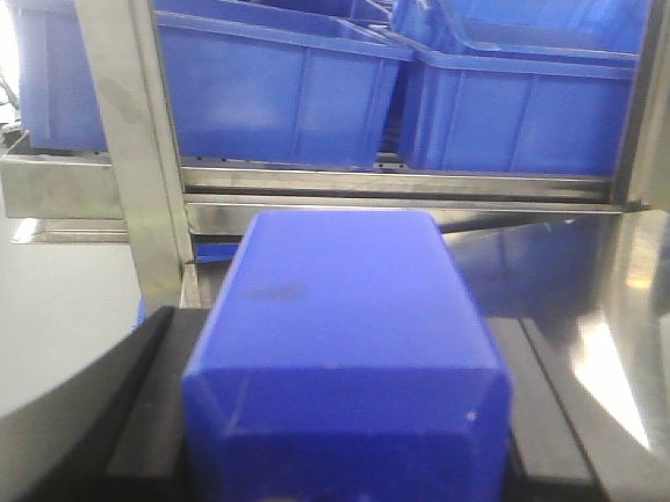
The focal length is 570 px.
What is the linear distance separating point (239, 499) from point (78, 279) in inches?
80.23

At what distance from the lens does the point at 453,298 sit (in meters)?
0.086

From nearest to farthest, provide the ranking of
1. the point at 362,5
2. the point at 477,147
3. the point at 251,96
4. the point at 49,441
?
the point at 49,441
the point at 251,96
the point at 477,147
the point at 362,5

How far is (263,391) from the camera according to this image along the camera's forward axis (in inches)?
2.79

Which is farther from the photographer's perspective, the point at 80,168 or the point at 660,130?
the point at 660,130

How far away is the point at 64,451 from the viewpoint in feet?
0.218

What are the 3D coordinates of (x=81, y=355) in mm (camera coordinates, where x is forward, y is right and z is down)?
(1595, -698, 287)

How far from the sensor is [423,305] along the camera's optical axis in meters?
0.085

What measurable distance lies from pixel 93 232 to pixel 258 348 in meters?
0.648

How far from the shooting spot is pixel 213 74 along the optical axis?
67.3 cm

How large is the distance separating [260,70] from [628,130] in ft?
1.527

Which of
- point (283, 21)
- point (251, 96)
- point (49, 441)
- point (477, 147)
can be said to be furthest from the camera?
point (283, 21)

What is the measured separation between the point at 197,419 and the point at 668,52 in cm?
75.2

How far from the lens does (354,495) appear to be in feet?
0.242

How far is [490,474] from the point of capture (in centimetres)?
7.4

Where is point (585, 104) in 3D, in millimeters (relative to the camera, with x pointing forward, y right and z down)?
(753, 328, -192)

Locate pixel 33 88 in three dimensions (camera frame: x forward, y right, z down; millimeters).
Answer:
(609, -323, -174)

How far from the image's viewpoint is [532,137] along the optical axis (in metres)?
0.762

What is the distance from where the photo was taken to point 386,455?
71mm

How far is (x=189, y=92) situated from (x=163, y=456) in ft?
2.158

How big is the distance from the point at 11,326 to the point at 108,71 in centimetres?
144.1

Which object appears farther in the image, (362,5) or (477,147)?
(362,5)

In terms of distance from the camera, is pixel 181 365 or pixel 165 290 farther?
pixel 165 290
